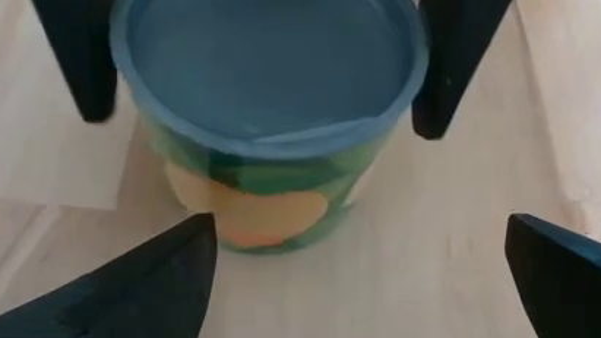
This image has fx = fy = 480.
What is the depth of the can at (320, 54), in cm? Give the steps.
Actual size ≈ 6.2 cm
Endpoints: (150, 131), (419, 11)
Apparent size = sqrt((419 - 150)^2 + (131 - 11)^2) = 295 px
Depth = focal length * actual size / apparent size = 480 * 6.2 / 295 = 10.1 cm
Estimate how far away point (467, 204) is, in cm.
14.8
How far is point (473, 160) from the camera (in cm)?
15.7
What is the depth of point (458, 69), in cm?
10.0
